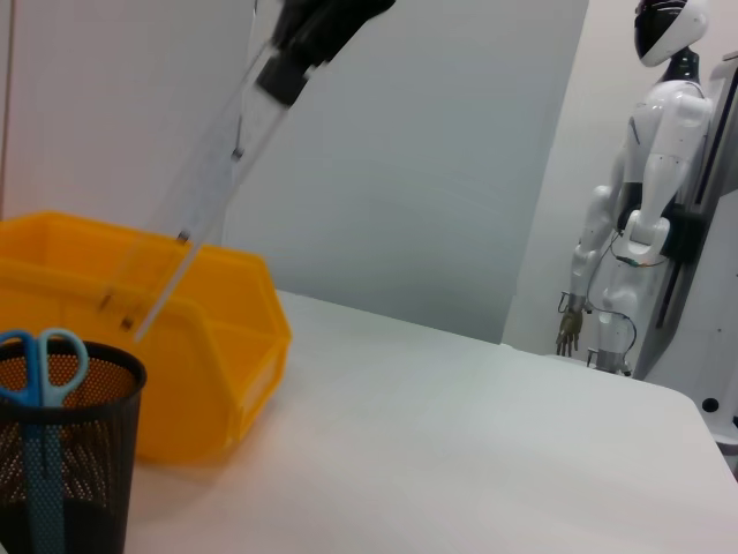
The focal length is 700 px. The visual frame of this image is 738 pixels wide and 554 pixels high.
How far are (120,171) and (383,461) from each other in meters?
0.37

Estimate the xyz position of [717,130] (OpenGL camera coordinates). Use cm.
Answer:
(93.2, 39.0, -185.5)

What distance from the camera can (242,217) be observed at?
0.93 meters

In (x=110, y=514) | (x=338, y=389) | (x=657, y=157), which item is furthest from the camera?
(x=657, y=157)

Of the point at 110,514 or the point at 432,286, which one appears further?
the point at 432,286

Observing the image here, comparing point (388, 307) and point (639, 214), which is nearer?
point (388, 307)

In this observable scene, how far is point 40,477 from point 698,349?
6.301 ft

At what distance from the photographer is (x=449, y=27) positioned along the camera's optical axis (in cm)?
86.5

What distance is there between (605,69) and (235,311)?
2.09m

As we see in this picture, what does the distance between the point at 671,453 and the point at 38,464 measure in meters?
0.53

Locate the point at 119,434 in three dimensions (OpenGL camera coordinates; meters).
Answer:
(-0.114, -0.073, -0.334)

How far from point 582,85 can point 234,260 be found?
6.750ft

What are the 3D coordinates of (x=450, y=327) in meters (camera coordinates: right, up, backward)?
(0.122, -0.065, -0.961)

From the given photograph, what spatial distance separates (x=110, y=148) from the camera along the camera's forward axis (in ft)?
2.11

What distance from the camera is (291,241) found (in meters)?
0.94

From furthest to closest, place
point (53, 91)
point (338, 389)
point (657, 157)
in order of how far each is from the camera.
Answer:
point (657, 157) → point (338, 389) → point (53, 91)

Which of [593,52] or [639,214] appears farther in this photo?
[593,52]

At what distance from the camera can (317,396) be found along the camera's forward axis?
2.000 ft

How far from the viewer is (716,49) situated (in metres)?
2.27

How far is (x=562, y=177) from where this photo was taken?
2.40 m

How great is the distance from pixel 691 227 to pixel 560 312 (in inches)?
28.45

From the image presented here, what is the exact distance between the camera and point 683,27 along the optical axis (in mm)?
1848

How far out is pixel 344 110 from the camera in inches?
35.17
